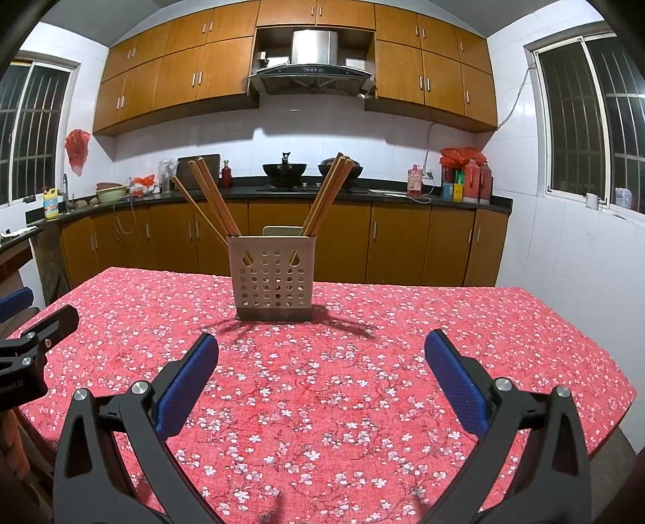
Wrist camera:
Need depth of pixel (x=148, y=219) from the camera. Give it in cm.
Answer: roughly 142.9 cm
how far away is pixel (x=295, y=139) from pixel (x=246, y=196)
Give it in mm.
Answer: roughly 770 mm
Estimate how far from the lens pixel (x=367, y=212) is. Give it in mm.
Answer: roughly 1504 mm
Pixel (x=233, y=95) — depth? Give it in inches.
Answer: roughly 55.3 in
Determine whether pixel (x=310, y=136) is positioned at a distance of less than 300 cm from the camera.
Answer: yes
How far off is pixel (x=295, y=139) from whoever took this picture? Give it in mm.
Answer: roughly 1855 mm
